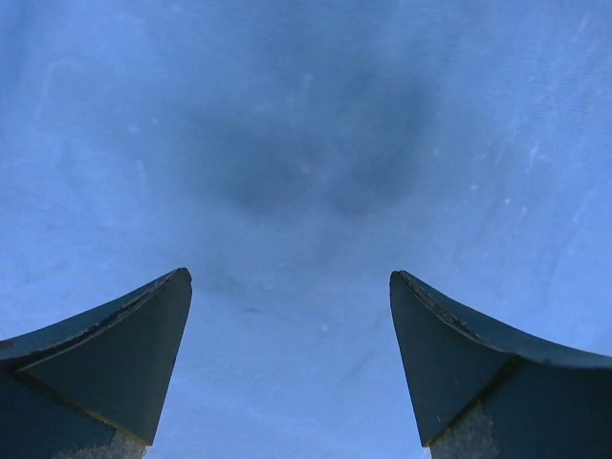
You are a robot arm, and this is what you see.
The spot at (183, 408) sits 0.268 metres from the camera.
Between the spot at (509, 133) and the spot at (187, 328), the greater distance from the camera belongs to the spot at (187, 328).
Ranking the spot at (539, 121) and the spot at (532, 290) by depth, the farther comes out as the spot at (532, 290).
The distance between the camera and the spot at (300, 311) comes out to 0.218 metres.
